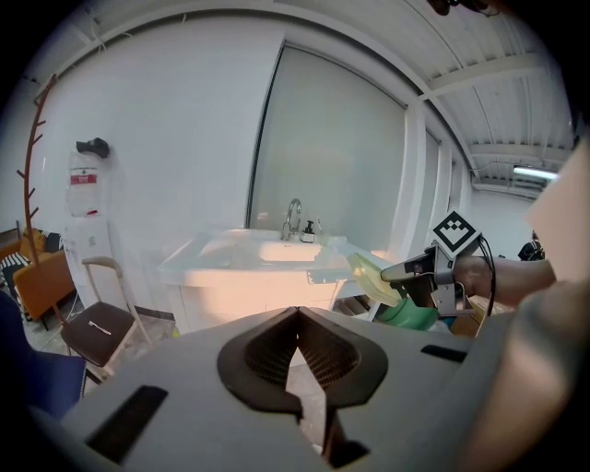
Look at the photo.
Operator: Given 5.4 centimetres, is the spot at pixel 261,320 nearer the camera than that? (Y/N)
Robot: N
Operator: How much distance separates the camera from the plate @ 373,274 in centimetres?
Robot: 24.3
Operator: Tell me which of the spot at pixel 309,142 and the spot at pixel 181,143 is more distant from the lens.
Robot: spot at pixel 309,142
Operator: What's nearer the camera in this picture, the spot at pixel 267,310 or the spot at pixel 386,315?
Robot: spot at pixel 267,310
Operator: I'd like to know the distance between the spot at pixel 309,142 and the spot at pixel 334,244. Give it in centimetres.
Robot: 80.4
Operator: how far the spot at pixel 299,170 from the plate @ 373,274
Give it in centimetres.
Robot: 93.4
